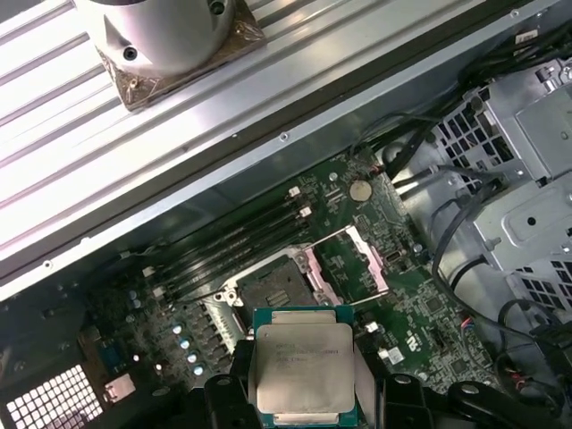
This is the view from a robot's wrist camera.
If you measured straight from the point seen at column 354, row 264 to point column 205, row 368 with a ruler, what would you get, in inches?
6.5in
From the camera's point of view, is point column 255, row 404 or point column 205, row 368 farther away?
point column 205, row 368
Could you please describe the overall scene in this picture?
The camera looks down into an open metal chassis with a green circuit board, cables and perforated metal panels inside. A ribbed silvery metal surface runs across the upper left, with a rounded pale grey part resting on a brown patch there. A square chip with a metal top is in the foreground at the bottom.
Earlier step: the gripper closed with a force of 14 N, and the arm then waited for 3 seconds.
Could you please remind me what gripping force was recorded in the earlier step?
The recorded gripping force was 14 N.
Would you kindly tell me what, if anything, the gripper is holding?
A square processor chip.
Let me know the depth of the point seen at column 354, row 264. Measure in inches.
12.8in
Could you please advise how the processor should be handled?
Hold it by the edges, avoiding the contacts underneath.
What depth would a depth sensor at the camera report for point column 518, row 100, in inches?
9.9in
